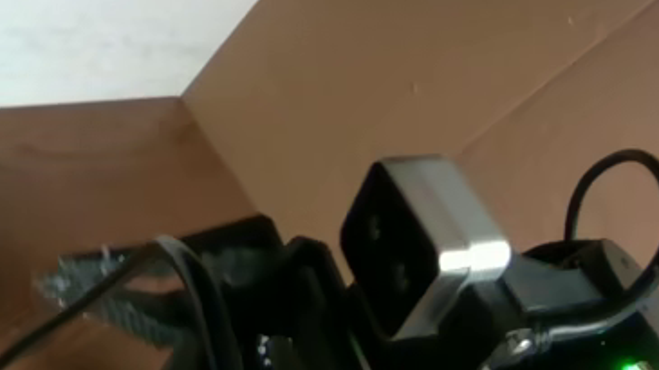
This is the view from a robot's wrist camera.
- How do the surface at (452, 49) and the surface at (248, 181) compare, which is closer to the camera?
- the surface at (452, 49)
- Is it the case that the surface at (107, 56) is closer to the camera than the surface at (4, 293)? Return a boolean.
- false
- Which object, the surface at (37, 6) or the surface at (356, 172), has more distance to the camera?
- the surface at (356, 172)
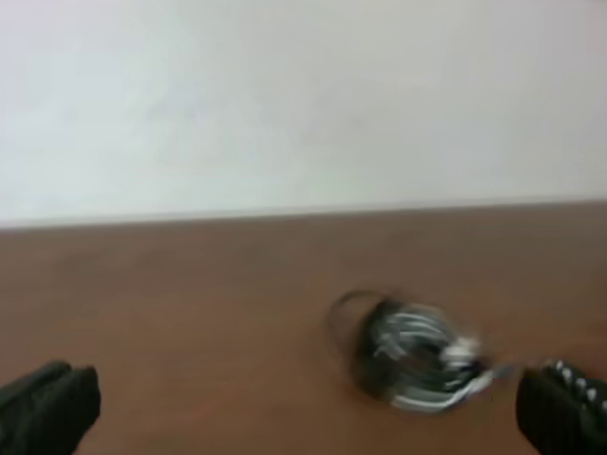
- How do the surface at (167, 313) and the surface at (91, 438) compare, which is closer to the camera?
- the surface at (91, 438)
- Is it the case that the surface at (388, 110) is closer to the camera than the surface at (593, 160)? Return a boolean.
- true
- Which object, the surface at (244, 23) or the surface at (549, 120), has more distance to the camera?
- the surface at (549, 120)
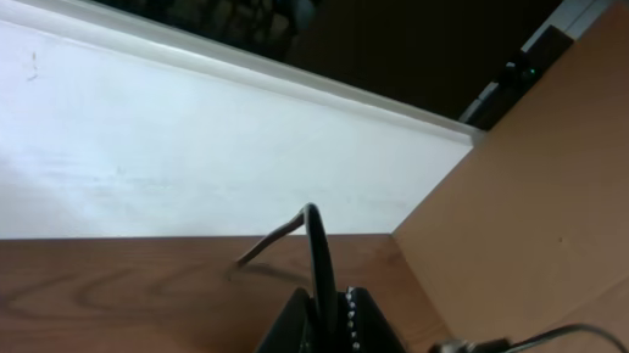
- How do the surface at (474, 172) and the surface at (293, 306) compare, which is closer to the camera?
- the surface at (293, 306)
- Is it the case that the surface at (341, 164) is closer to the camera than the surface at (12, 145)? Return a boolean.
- false
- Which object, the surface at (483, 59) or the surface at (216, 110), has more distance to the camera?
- the surface at (483, 59)
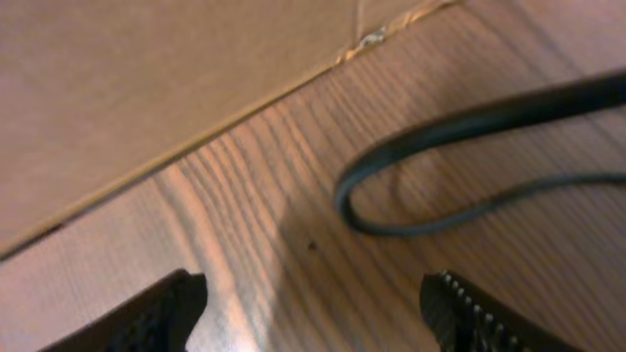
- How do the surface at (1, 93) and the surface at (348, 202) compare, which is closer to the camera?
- the surface at (1, 93)
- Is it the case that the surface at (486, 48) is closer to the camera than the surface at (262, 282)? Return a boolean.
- false
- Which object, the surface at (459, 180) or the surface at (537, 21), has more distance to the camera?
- the surface at (537, 21)
